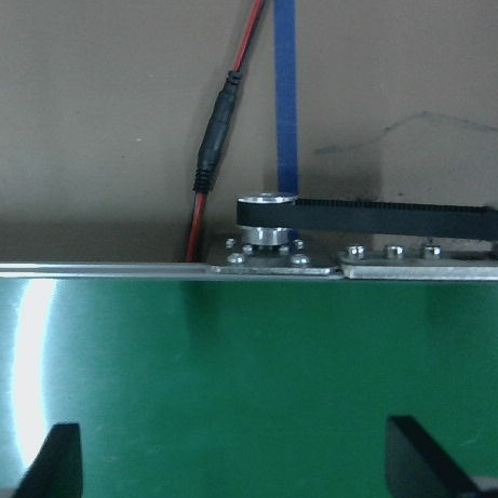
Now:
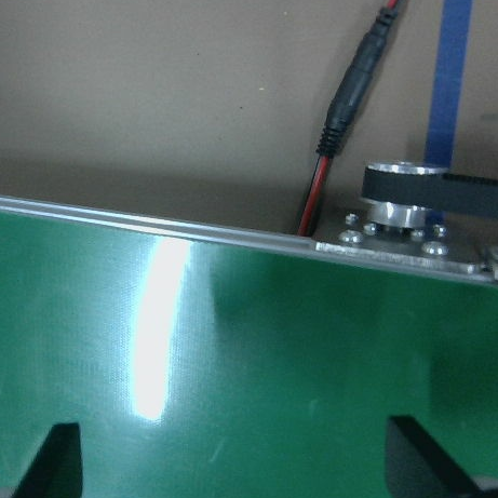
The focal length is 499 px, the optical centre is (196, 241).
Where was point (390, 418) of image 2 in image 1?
on the gripper
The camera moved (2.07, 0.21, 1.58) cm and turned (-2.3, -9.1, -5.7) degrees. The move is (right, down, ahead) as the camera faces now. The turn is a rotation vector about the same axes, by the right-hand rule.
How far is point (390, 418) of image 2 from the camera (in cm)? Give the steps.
Match in image 1: it moves with the camera, so can't triangulate
Estimated depth ≈ 14.1 cm
